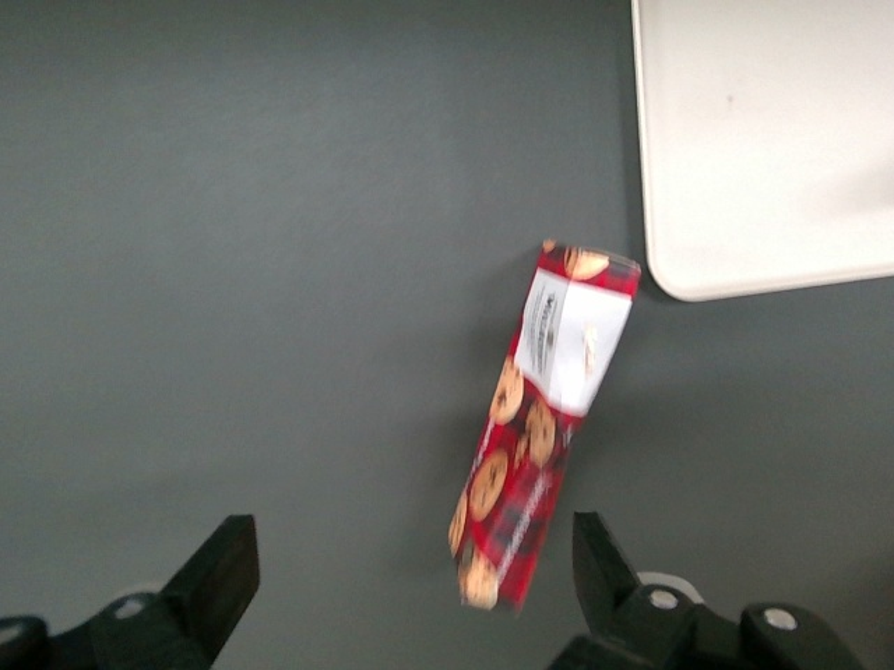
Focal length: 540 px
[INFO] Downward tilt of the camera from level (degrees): 80
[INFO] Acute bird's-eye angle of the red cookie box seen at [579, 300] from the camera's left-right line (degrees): 73
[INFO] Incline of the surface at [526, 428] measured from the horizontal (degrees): 77
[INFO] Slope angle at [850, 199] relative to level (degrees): 1
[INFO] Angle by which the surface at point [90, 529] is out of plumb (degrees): 90
